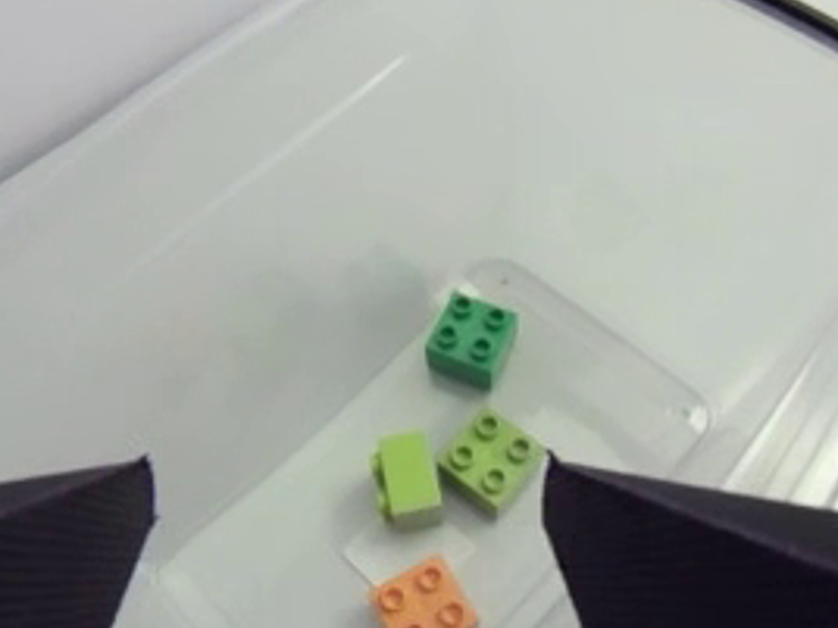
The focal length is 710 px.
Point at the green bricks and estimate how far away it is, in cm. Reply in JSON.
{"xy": [470, 338], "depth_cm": 30.3}
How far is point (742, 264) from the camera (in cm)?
32.4
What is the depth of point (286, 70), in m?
0.204
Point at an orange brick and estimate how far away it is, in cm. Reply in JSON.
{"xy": [429, 604], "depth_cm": 24.4}
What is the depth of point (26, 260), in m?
0.176
